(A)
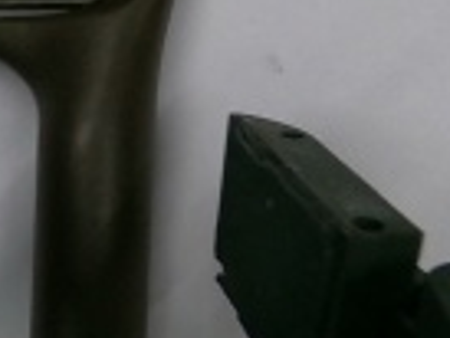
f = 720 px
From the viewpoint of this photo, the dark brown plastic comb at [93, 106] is 9.8 cm away.
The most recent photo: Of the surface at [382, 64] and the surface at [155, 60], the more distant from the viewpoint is the surface at [382, 64].
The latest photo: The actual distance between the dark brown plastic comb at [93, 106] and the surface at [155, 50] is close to 1.2 cm.
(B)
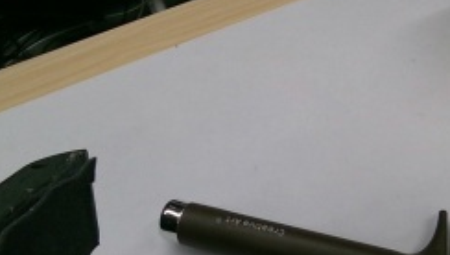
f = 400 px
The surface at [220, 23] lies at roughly 35.1 cm from the camera.
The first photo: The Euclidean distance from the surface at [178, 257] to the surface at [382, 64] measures 4.6 cm.
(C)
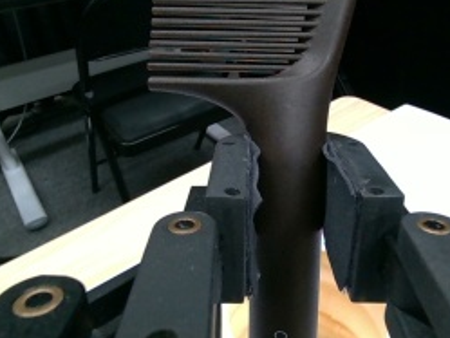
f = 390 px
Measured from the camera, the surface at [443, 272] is 5.9 cm away.
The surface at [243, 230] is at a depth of 7.9 cm.
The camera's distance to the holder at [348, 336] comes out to 25.9 cm.
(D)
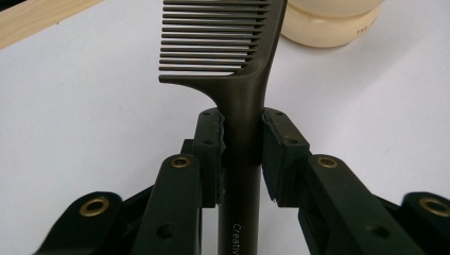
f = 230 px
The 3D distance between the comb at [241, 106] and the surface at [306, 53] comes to 14.6 cm.
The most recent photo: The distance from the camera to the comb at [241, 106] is 9.8 cm.
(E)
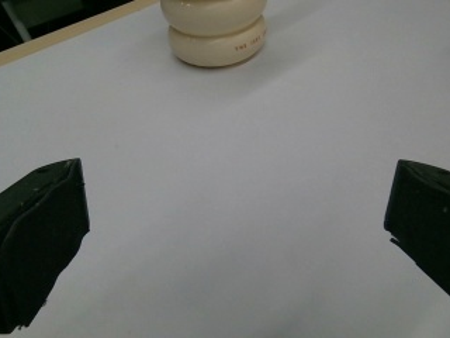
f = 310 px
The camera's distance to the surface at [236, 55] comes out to 29.3 cm.
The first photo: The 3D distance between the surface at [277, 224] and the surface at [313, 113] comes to 4.0 cm.
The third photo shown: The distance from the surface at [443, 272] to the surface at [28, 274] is 39.1 cm.
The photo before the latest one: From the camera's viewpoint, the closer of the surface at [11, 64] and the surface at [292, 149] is the surface at [292, 149].
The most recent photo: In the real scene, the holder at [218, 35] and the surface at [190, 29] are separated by 2.6 cm, point to point.
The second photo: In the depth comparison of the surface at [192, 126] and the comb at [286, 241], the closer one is the comb at [286, 241].
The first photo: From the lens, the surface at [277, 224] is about 8.9 cm away.
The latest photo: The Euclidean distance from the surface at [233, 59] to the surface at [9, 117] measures 22.1 cm.
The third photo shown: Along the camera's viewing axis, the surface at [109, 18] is 77.0 cm out.
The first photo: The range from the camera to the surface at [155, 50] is 10.2 cm.
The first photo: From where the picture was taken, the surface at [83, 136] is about 9.8 cm away.
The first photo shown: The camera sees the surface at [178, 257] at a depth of 12.4 cm.
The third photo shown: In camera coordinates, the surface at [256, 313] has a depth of 11.1 cm.
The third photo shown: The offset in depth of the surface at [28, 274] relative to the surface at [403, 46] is -79.8 cm.
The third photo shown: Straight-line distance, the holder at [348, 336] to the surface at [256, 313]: 18.2 cm.
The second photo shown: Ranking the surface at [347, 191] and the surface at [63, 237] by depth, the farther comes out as the surface at [347, 191].
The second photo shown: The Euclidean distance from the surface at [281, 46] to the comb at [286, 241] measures 15.7 cm.
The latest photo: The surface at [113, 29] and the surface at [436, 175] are 41.2 cm apart.
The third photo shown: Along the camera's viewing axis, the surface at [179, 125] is 99.0 cm out.
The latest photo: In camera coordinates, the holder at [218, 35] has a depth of 27.9 cm.
